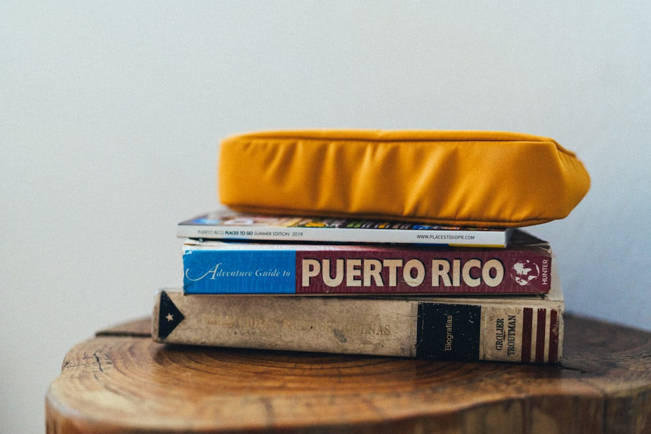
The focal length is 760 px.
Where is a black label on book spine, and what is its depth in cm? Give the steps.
Pixel: (448, 331)
Endpoints: (418, 329), (478, 334)
Span in the image = √((478 − 418)² + (334 − 329)²) = 60 px
Actual span ≈ 3.5 cm
Distance from the camera = focal length × actual span ÷ span in the image = 760 × 3.5 ÷ 60 = 44.3 cm
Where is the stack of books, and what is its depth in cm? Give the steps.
Pixel: (364, 287)
Endpoints: (162, 291), (562, 300)
Span in the image = √((562 − 162)² + (300 − 291)²) = 400 px
Actual span ≈ 23.2 cm
Distance from the camera = focal length × actual span ÷ span in the image = 760 × 23.2 ÷ 400 = 44.1 cm
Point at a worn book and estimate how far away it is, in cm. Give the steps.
Pixel: (370, 325)
Endpoints: (155, 318), (562, 331)
Span in the image = √((562 − 155)² + (331 − 318)²) = 407 px
Actual span ≈ 23.8 cm
Distance from the camera = focal length × actual span ÷ span in the image = 760 × 23.8 ÷ 407 = 44.4 cm
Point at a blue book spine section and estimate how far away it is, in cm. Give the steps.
Pixel: (239, 272)
Endpoints: (184, 272), (295, 272)
Span in the image = 295 − 184 = 111 px
Actual span ≈ 6.4 cm
Distance from the camera = focal length × actual span ÷ span in the image = 760 × 6.4 ÷ 111 = 43.8 cm
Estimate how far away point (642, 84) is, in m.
0.560
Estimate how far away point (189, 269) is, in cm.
44.1
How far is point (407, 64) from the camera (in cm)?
62.4
